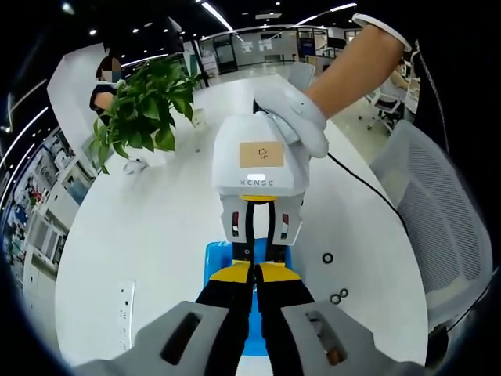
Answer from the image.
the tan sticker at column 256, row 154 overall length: 2.6 cm
